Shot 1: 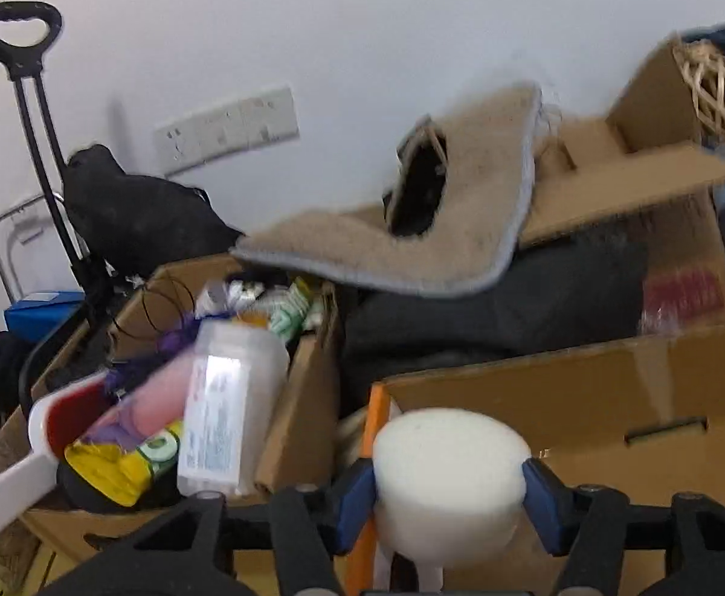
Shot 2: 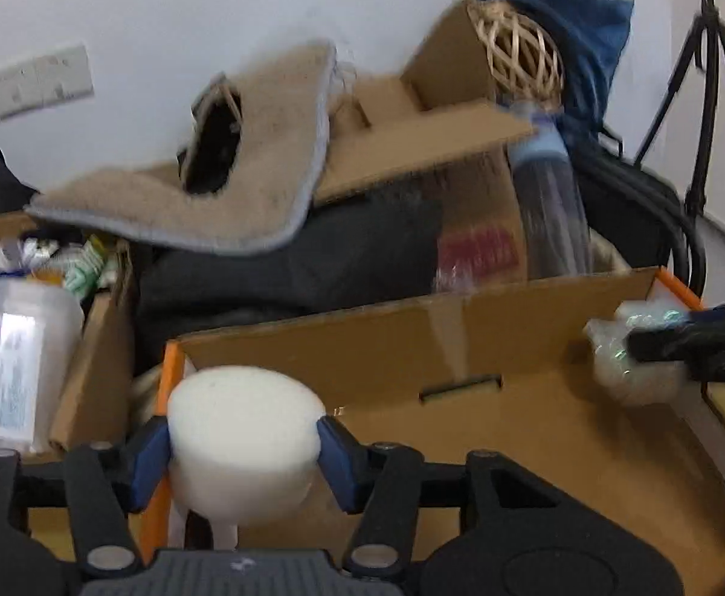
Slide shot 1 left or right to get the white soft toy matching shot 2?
Left
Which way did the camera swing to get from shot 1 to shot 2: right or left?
Right
